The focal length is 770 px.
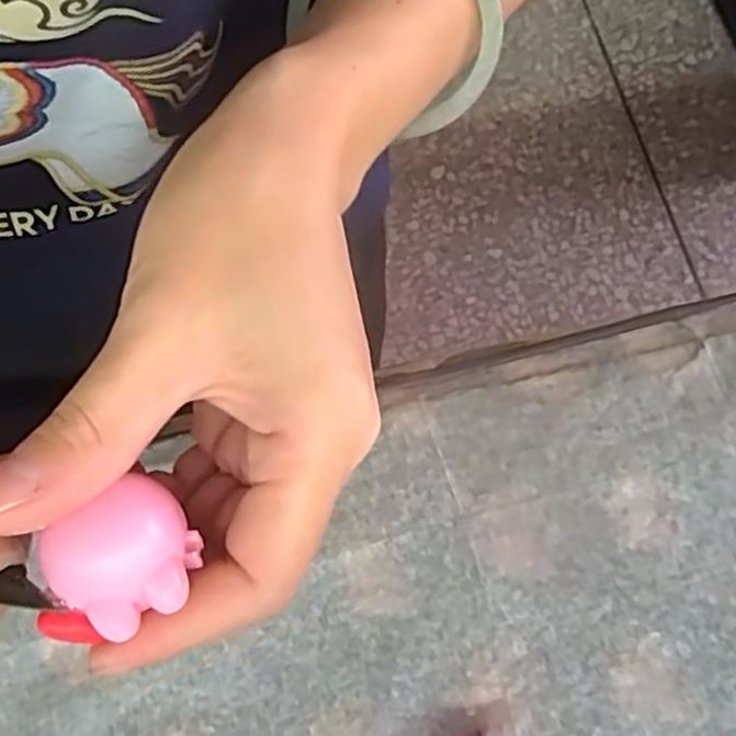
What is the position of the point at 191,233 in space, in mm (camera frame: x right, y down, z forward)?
(-36, -27, 152)

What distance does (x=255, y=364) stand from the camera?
0.151 meters

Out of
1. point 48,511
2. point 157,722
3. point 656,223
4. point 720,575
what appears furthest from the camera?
point 656,223

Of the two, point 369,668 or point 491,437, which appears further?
point 491,437

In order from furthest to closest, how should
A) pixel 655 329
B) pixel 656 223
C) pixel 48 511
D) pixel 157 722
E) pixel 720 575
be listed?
pixel 656 223
pixel 655 329
pixel 720 575
pixel 157 722
pixel 48 511

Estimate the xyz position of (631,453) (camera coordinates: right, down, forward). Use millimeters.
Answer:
(89, 30, 274)

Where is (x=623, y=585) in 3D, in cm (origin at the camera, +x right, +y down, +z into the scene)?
(8.4, 7.3, 26.4)

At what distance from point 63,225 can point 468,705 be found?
0.724 feet

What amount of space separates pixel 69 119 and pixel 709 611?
0.257 m

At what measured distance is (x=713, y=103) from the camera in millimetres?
1279

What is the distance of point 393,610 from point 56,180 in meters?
0.184

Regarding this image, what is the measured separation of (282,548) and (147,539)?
0.086ft

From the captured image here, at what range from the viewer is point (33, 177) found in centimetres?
25.7

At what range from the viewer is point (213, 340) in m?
0.149

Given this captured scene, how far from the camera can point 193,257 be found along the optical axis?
151mm

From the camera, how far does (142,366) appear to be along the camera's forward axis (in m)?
0.146

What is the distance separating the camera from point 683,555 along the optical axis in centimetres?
27.0

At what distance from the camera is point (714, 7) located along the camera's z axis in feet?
4.376

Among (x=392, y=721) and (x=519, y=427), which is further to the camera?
(x=519, y=427)

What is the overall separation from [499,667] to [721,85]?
127.3 cm

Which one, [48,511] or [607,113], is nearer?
[48,511]

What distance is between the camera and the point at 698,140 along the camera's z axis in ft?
4.098

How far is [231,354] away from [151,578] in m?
0.046
